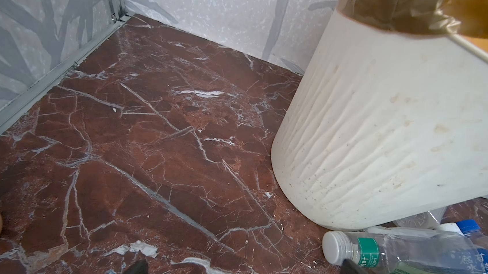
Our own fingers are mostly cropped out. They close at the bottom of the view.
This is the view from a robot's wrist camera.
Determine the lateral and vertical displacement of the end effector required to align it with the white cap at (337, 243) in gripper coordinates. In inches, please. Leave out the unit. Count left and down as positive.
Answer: [-4.9, 4.5]
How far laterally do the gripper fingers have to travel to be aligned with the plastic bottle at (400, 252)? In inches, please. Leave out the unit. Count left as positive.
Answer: -8.2
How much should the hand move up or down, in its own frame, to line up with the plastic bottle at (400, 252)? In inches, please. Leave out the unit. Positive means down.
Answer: 4.9
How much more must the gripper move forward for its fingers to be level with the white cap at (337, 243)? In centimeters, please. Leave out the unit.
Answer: 11.8
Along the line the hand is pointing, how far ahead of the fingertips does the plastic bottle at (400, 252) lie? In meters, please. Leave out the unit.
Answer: 0.114
